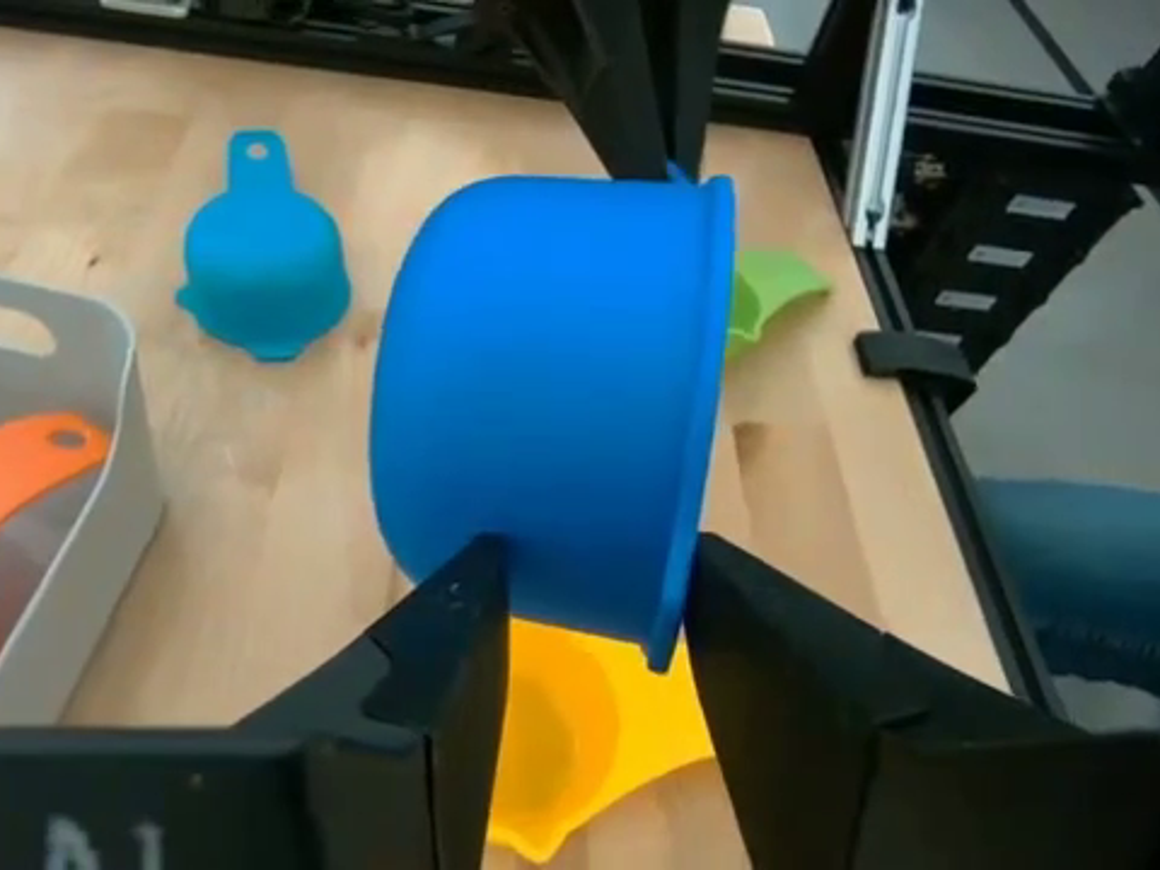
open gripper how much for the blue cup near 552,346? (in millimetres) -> 47 millimetres
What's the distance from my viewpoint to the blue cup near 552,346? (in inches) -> 4.0 inches
